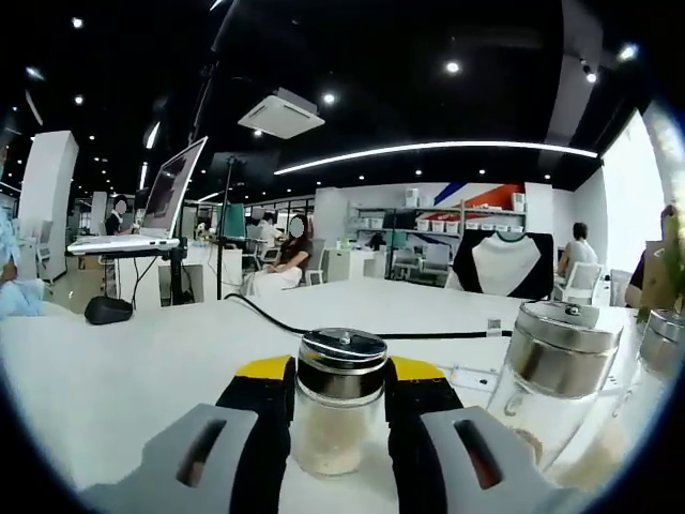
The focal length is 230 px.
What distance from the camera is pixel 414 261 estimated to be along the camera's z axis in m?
4.233

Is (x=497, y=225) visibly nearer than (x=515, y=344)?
No

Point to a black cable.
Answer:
[280, 323]

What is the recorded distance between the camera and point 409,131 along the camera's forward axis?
3.369m

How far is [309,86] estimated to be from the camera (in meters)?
2.374

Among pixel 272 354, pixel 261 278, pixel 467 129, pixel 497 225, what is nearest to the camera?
pixel 272 354

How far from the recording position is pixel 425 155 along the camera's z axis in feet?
13.936

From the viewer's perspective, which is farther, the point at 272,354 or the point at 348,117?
the point at 348,117

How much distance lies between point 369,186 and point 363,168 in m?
0.490

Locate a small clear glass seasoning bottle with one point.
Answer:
(339,412)

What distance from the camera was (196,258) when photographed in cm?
159.7

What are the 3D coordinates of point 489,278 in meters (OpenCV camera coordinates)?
(0.589, 0.089, 0.750)

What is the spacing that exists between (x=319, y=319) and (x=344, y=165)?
5.316 meters

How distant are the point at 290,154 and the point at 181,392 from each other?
507.6 cm

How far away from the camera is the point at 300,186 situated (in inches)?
224.05

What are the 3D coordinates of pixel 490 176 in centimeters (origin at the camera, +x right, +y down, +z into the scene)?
(323.8, -172.9, 386.7)

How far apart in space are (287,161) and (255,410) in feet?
17.427

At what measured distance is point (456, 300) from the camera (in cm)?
58.2

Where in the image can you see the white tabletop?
(128, 364)

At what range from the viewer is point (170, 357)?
18.5 centimetres

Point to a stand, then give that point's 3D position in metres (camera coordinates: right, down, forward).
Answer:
(178, 281), at (-0.461, 0.070, 0.520)
